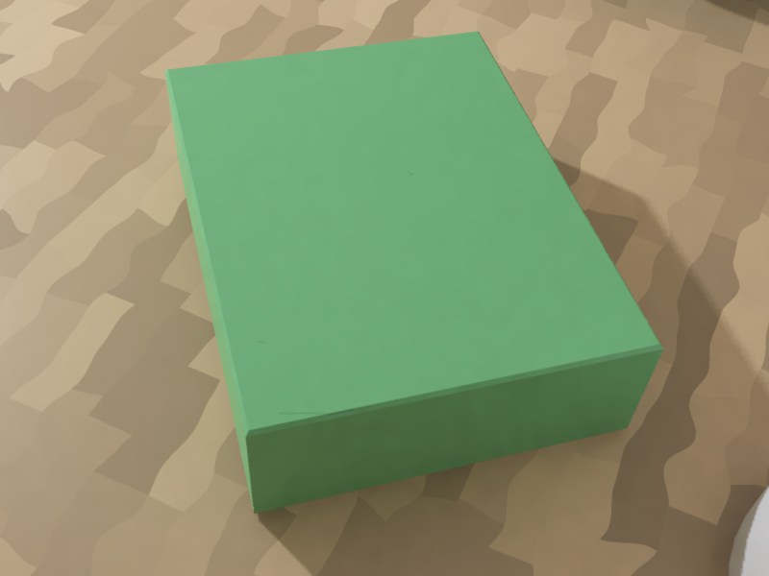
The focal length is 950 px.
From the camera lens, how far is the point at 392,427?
0.18m

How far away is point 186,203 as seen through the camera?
9.98 inches

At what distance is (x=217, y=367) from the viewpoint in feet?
0.72

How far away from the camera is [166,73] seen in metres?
0.24

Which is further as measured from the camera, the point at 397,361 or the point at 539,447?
the point at 539,447

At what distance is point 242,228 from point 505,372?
0.07 meters

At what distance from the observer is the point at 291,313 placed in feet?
0.63

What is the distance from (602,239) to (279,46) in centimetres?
12.1

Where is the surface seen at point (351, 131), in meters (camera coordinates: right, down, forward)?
(-0.008, -0.038, 0.228)

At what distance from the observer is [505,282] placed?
0.654 feet

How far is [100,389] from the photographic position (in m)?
0.21

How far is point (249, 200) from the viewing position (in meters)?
0.21

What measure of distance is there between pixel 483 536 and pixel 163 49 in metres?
0.18

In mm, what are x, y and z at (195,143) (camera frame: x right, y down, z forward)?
(-44, -34, 222)

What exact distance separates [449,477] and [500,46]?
6.27 inches

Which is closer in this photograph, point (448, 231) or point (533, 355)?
point (533, 355)

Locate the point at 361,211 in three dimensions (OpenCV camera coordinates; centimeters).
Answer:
(-0.5, -1.7, 21.1)

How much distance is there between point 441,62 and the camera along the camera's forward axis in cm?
24.8

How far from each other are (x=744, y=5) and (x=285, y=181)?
0.20 m

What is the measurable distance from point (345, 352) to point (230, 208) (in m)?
0.05
